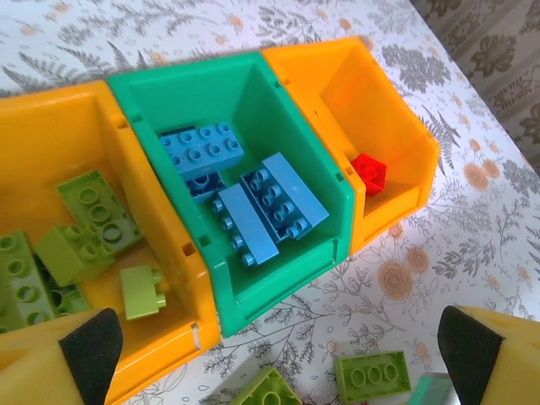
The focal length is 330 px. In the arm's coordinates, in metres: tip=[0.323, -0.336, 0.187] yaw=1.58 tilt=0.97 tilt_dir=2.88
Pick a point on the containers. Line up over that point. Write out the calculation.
Containers: pixel (195, 80)
Where the gripper would land: (201, 348)
Error right in the picture ≈ -0.027 m
Error up in the picture ≈ 0.178 m
Picture right, in the arm's axes = (cos(yaw), sin(yaw)) = (cos(1.58), sin(1.58)) = (-0.009, 1.000)
Picture up, in the arm's axes = (-sin(yaw), cos(yaw)) = (-1.000, -0.009)
Move = error right × picture right + error up × picture up = -0.027 × (-0.009, 1.000) + 0.178 × (-1.000, -0.009) = (-0.178, -0.029) m
New position = tip + move = (0.323, -0.336) + (-0.178, -0.029) = (0.145, -0.365) m
Distance to move = √((-0.178)² + (-0.029)²) = 0.180 m
Lined up already (within 0.02 m)? 0.180 ≥ 0.02, so no
